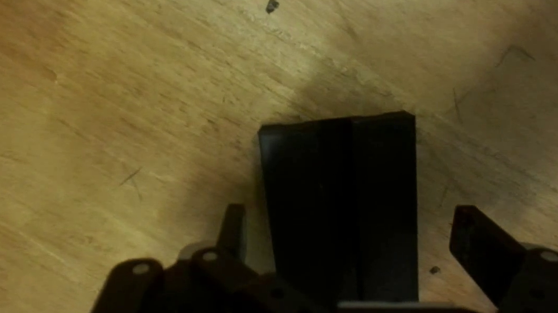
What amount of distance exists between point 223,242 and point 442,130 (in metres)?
0.107

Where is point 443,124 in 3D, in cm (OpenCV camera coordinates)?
(7.1, -1.4, 16.9)

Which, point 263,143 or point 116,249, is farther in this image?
point 116,249

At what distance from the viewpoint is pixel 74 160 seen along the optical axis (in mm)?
181

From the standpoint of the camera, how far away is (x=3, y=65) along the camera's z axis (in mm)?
170

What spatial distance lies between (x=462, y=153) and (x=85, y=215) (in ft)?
0.587

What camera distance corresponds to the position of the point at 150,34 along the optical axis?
0.164 metres

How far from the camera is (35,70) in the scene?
170 mm

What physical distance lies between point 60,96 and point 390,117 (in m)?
0.144

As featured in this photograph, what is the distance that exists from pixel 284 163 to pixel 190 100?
0.166 ft

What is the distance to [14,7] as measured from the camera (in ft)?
0.536

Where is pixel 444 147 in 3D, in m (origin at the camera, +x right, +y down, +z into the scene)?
(0.073, -0.004, 0.171)

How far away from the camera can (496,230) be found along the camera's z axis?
0.438 feet

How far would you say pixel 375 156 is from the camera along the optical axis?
158mm

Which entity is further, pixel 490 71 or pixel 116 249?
pixel 116 249

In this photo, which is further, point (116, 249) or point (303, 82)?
point (116, 249)

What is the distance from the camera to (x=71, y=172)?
182 millimetres
